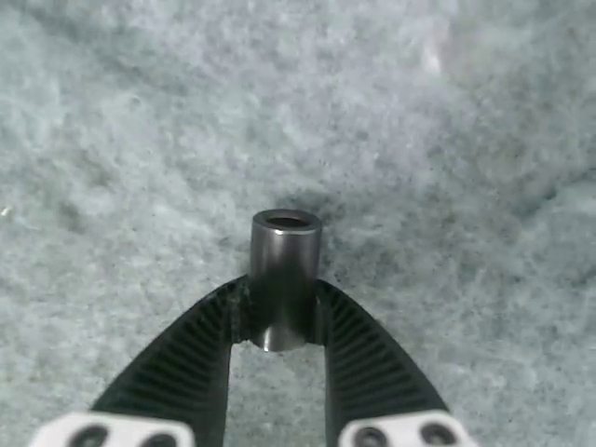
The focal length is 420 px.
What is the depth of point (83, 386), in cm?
13.3
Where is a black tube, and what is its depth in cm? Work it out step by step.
Position in the image: (286, 235)
Opposite edges: (276, 350), (288, 209)
Apparent size = sqrt((288 - 276)**2 + (350 - 209)**2) = 142 px
Actual size ~ 3.8 cm
Distance = focal length * actual size / apparent size = 420 * 3.8 / 142 = 11.2 cm
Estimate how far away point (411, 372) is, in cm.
8.9
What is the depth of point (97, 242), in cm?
12.1
